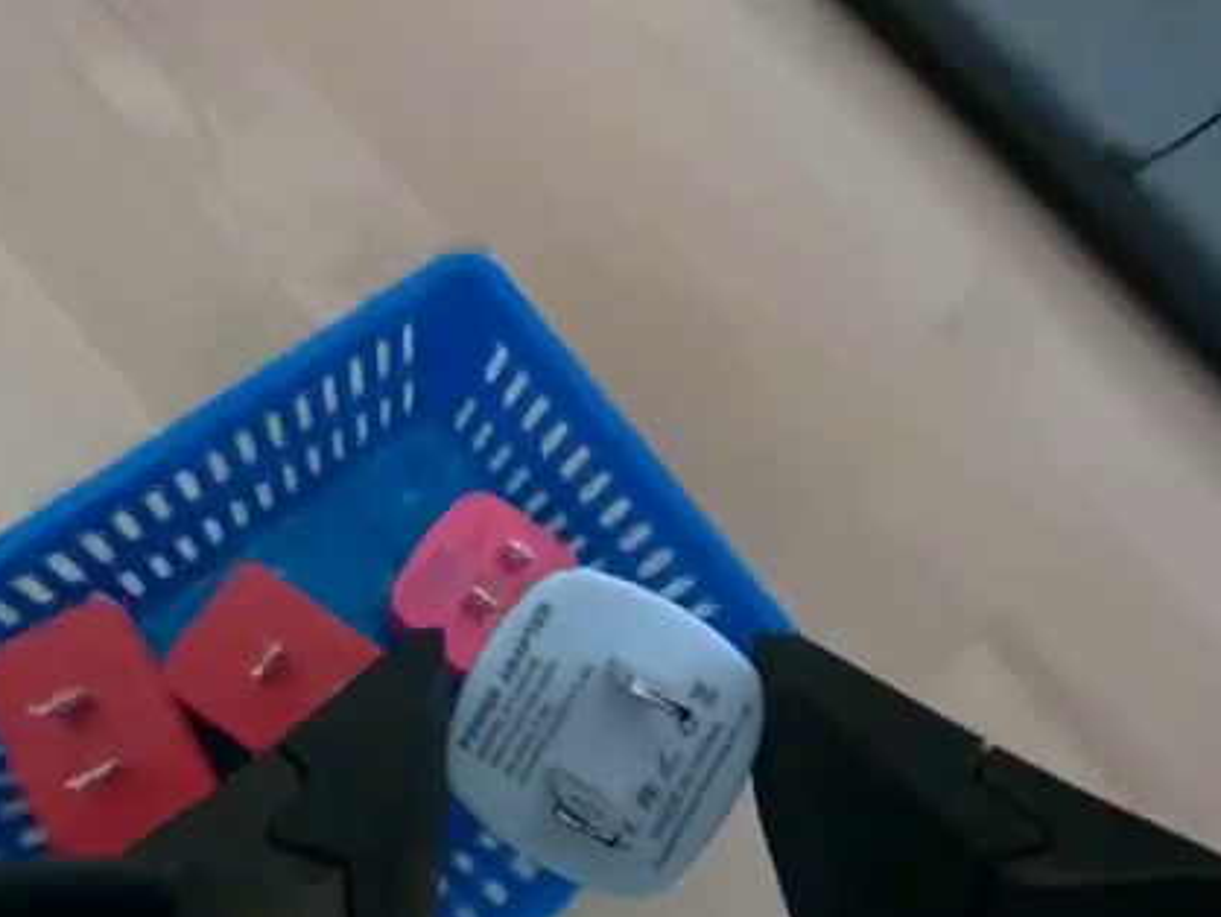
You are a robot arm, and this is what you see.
- Depth to the pale grey-blue plug adapter, please. Give it in inches. Just the number.
= 3.9
- How wide does the hand have to open to take the pale grey-blue plug adapter, in inches? Just the number.
= 1.2
- What's the z-distance of the blue tray from the camera, in inches? Just the number.
= 8.6
